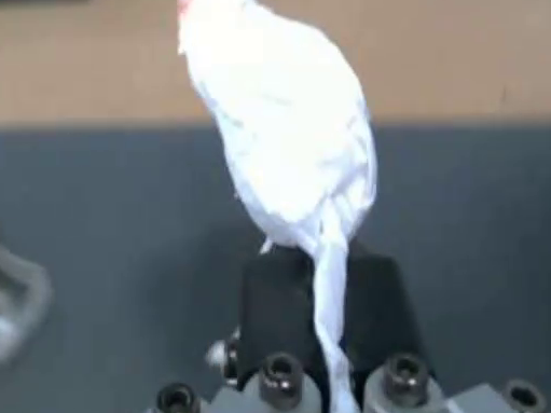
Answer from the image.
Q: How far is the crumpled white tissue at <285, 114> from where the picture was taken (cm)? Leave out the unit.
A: 12.5
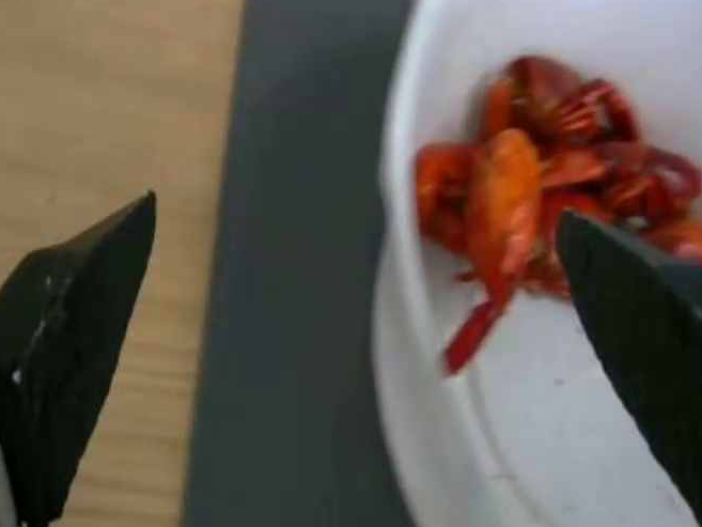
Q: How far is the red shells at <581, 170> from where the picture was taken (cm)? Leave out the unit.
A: 22.6
